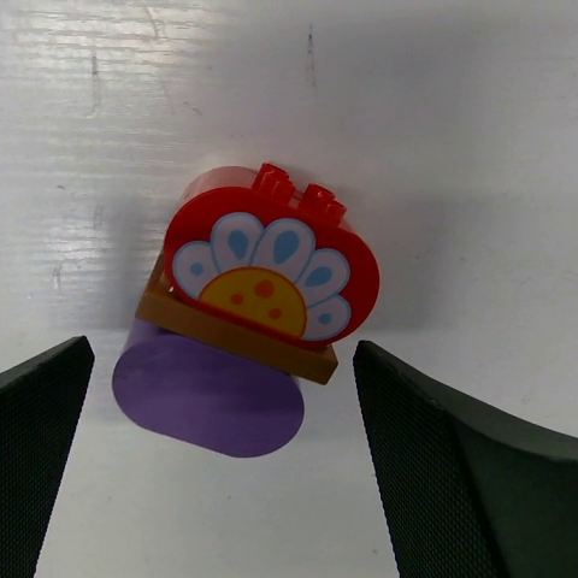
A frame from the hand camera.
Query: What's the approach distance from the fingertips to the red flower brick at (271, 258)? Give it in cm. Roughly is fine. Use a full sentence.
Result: The gripper's remaining advance to be level with the red flower brick at (271, 258) is 1 cm.
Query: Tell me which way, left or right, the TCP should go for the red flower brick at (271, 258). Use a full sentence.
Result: With respect to the fingers, the red flower brick at (271, 258) is located on the right.
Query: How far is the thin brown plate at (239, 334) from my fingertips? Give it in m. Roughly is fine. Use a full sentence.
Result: The thin brown plate at (239, 334) is located 0.01 m from the end effector's fingertips.
